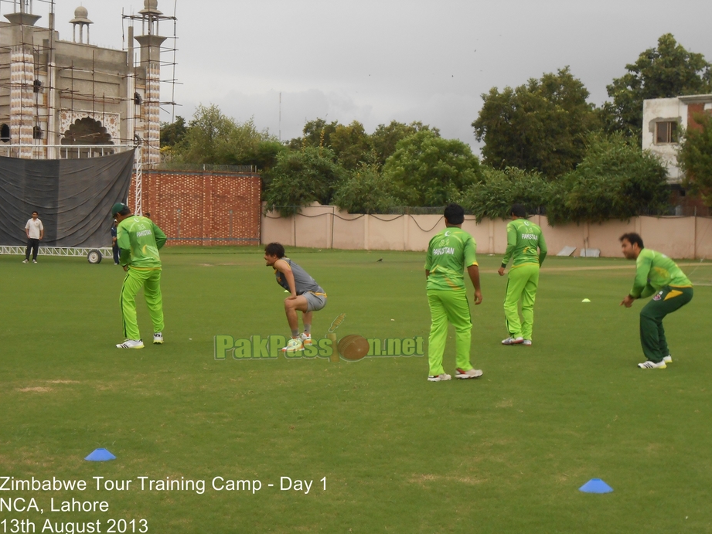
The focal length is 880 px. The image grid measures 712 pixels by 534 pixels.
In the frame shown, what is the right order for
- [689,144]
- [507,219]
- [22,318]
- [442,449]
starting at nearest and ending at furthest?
[442,449], [22,318], [689,144], [507,219]

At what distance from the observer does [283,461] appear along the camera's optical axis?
6.09m

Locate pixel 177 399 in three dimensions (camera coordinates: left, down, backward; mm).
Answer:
(1653, 1224, -8101)

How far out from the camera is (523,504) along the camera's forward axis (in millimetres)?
5262

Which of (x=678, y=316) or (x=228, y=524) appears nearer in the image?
(x=228, y=524)

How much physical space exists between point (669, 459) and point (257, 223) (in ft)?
165

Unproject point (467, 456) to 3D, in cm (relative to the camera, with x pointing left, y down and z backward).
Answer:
(-80, 136, -626)

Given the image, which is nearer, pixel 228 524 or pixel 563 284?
pixel 228 524

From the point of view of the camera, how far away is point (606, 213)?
144 ft

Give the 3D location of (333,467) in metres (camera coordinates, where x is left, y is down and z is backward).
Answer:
(0.15, 1.37, -5.98)

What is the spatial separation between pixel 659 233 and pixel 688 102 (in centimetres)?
791

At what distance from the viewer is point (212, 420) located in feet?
24.0

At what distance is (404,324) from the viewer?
13860mm

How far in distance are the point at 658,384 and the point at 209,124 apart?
68.1m

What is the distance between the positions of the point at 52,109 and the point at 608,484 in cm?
5300

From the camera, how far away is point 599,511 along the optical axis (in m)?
5.13

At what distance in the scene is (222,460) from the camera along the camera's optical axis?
20.0 ft

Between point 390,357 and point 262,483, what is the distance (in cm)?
520

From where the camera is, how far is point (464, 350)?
908 cm

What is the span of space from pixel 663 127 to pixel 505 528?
150 ft

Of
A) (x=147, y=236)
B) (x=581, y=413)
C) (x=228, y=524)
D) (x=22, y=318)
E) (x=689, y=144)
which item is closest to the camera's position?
(x=228, y=524)

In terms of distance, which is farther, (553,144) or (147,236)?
(553,144)

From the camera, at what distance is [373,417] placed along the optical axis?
7.43 metres
